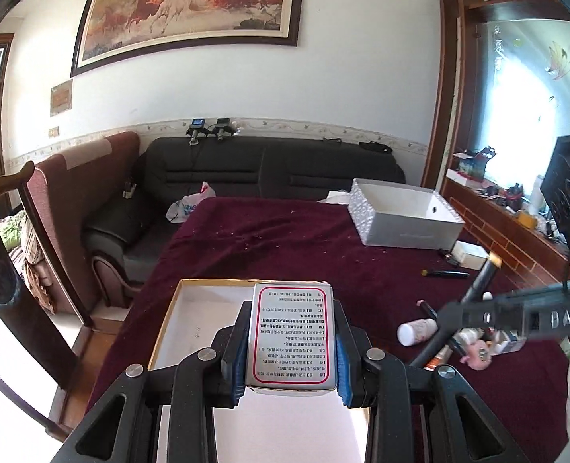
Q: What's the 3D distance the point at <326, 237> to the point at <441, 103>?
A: 159.7 cm.
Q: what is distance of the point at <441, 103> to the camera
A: 132.2 cm.
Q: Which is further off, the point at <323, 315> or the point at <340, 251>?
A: The point at <340, 251>.
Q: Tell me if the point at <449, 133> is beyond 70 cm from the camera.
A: Yep.
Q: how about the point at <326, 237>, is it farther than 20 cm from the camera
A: Yep.
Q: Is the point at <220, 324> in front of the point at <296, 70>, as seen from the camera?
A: Yep.
